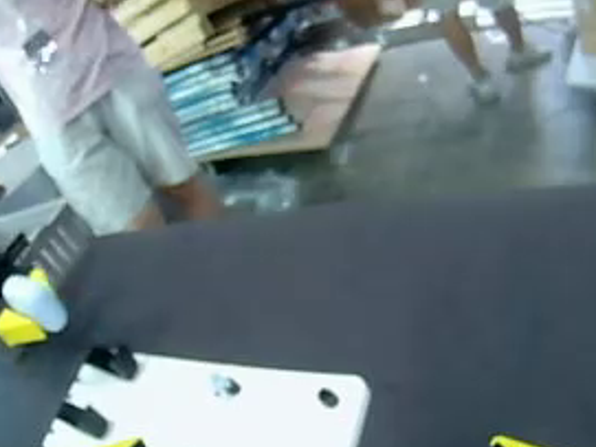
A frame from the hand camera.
The camera is separated from pixel (161, 360) by 1.2 feet.
The distance between the lens and pixel (247, 29) is 5.7 feet.
Relative to the camera, pixel (434, 29) sits at a depth of 8.4 feet.
The real-world distance between pixel (93, 135) and pixel (247, 29) is approximately 3.0 feet.
Pixel (515, 148) appears at a camera distance of 5.0 feet.
Measured from the camera, the farther of pixel (93, 135) and pixel (205, 186) is pixel (205, 186).
The distance from the camera to pixel (108, 230) comes out to 3.6 feet.
From pixel (515, 148) to pixel (205, 186) it is 3.5 feet.
